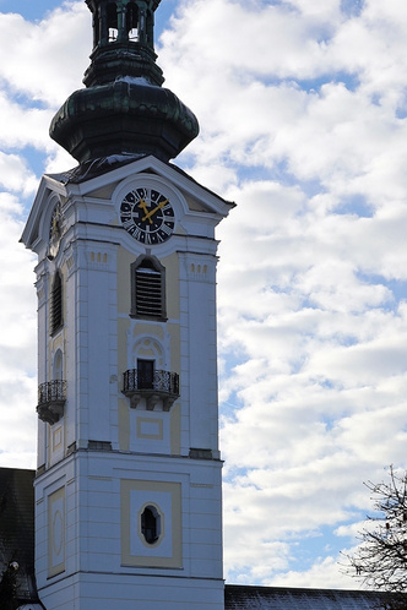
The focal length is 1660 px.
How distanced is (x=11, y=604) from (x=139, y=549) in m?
20.8

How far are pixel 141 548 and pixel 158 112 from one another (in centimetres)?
1752

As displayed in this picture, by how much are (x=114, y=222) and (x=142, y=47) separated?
8232 millimetres

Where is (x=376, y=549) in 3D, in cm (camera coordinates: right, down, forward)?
(175, 246, 1671)

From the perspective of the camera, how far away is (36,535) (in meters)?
65.2

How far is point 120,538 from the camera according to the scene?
6011 cm

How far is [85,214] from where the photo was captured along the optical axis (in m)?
63.2

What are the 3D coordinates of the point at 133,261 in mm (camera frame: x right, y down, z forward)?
(-2703, -1666, 63756)

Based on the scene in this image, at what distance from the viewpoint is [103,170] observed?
63.9m

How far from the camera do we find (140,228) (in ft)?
210

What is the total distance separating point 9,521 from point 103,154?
15262 millimetres

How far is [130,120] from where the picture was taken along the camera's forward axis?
66.3m

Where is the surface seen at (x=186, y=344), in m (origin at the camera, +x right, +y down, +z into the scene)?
(-0.63, 1.52, 63.54)

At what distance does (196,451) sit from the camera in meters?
62.3

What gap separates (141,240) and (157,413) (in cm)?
680

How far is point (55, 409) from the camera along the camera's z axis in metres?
62.6

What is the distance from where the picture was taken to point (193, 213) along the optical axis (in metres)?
65.3

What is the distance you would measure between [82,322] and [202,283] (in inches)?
222
